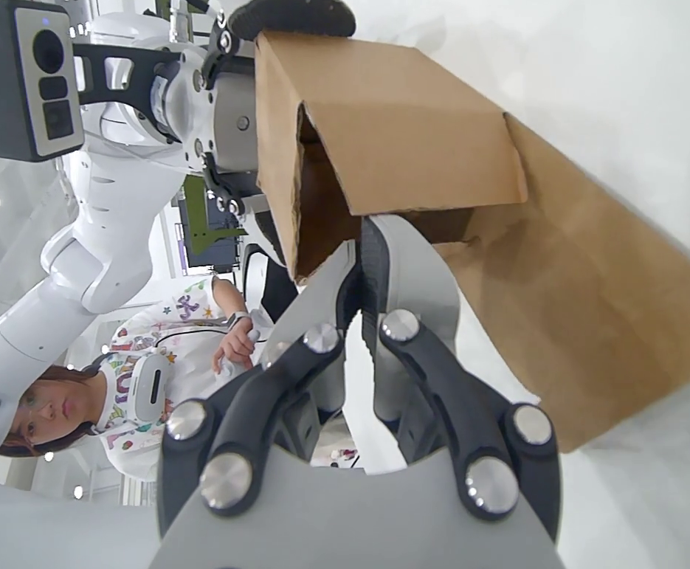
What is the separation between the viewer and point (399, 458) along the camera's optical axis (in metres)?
0.303

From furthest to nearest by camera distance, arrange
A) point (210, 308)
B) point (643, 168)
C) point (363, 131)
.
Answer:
1. point (210, 308)
2. point (363, 131)
3. point (643, 168)

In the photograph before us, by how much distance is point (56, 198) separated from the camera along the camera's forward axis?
550.7 cm

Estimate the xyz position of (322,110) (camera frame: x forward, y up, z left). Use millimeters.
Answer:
(105, 55, 7)

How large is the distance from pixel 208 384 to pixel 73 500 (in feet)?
1.509

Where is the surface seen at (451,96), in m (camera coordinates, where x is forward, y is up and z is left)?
(0.124, 0.073, -0.041)

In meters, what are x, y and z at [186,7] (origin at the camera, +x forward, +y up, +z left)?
(0.216, 0.187, 0.109)

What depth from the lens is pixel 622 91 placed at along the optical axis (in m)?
0.079

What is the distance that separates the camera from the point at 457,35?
13.4cm

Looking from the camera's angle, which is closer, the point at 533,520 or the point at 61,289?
the point at 533,520

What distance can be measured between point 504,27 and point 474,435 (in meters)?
0.134

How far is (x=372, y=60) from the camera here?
0.136 metres

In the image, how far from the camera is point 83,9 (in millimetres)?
4154

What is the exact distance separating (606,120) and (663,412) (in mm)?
83

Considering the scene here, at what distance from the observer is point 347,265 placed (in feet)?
0.361

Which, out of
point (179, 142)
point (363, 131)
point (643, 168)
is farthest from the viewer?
point (179, 142)

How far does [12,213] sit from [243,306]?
225.64 inches

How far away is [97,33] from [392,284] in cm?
30.5

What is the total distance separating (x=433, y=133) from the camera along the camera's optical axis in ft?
0.365

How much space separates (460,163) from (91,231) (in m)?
0.427

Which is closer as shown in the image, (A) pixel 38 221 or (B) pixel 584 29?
(B) pixel 584 29

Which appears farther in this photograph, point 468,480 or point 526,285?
point 526,285

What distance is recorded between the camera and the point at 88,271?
1.484 ft
